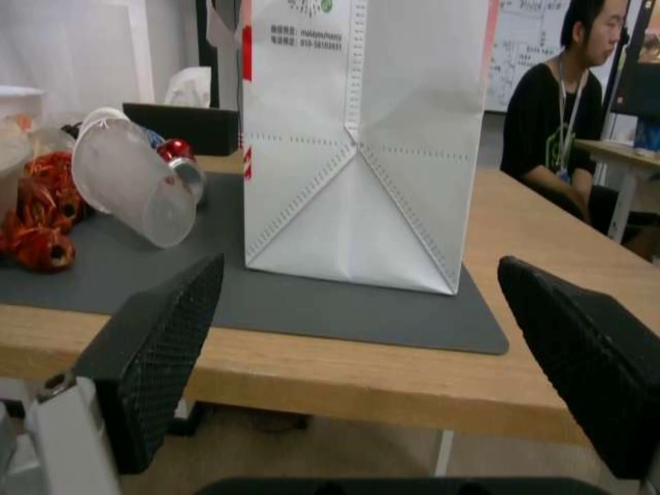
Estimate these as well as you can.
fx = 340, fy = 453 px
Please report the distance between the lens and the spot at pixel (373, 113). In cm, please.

around 27.5 cm

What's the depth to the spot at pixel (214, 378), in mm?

around 212 mm

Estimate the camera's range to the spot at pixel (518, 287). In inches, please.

around 4.4 in

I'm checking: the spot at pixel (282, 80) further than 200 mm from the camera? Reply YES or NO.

YES

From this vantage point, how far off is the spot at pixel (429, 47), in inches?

around 10.0 in

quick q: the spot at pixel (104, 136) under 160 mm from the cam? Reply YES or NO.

NO

